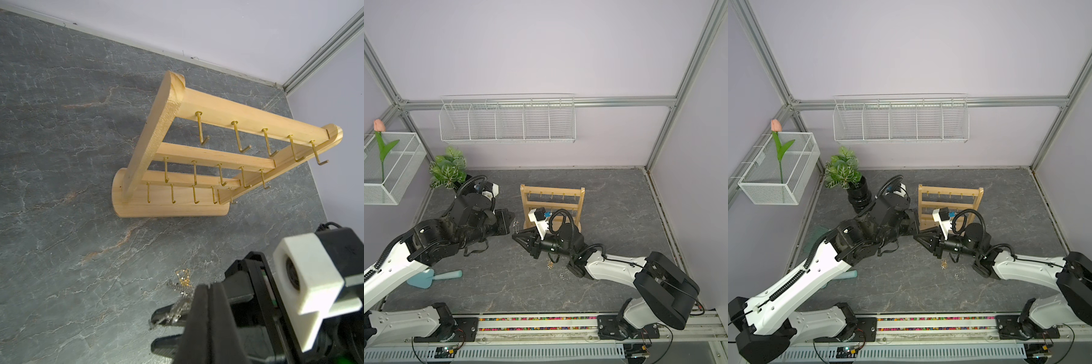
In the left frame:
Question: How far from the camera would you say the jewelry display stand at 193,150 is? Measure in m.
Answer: Roughly 0.268 m from the viewpoint.

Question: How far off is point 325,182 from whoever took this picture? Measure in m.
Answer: Depth: 0.659 m.

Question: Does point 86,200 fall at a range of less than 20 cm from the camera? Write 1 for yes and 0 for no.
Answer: 0

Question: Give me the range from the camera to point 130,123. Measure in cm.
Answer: 45.6 cm or so.

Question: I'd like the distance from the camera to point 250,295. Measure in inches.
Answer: Roughly 6.2 in.

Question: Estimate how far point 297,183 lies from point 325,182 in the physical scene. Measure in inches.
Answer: Roughly 5.7 in in a straight line.

